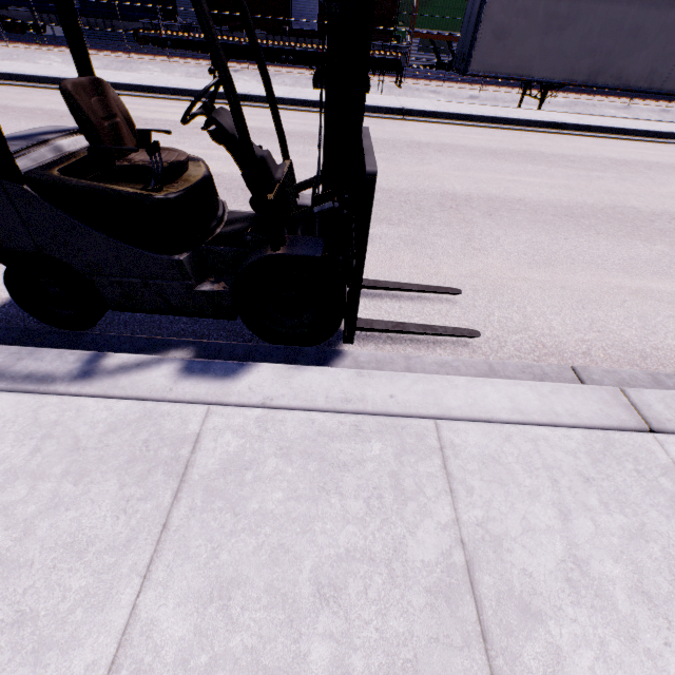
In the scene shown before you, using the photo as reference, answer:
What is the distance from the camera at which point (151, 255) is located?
216cm

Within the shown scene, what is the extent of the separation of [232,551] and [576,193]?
759 cm

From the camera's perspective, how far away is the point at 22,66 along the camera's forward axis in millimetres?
11555

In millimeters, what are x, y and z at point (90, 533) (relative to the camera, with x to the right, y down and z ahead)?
(-998, 790, 1362)

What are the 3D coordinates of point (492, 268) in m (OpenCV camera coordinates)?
(1.74, -0.78, 3.81)

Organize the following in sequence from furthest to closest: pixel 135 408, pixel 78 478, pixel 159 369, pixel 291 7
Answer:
1. pixel 291 7
2. pixel 159 369
3. pixel 135 408
4. pixel 78 478

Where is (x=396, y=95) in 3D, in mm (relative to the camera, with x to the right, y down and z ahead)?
(2913, -12047, 16797)

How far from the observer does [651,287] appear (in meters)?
3.74

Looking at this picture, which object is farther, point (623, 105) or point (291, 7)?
point (291, 7)

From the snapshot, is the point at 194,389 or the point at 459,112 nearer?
the point at 194,389

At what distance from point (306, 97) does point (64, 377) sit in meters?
11.8

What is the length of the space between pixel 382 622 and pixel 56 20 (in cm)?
3256

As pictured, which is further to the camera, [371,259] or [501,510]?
[371,259]

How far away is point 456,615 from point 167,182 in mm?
2701

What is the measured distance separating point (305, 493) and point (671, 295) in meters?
4.44

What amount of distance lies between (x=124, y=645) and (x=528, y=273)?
426 cm

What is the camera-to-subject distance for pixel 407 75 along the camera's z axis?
731 inches

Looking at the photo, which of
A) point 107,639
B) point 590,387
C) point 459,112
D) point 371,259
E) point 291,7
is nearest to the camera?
point 107,639

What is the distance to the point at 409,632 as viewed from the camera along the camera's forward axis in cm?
120

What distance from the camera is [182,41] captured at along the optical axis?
13164mm

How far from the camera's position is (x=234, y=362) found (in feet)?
6.81

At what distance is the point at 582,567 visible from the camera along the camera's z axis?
1395mm

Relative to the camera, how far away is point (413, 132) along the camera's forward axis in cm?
927
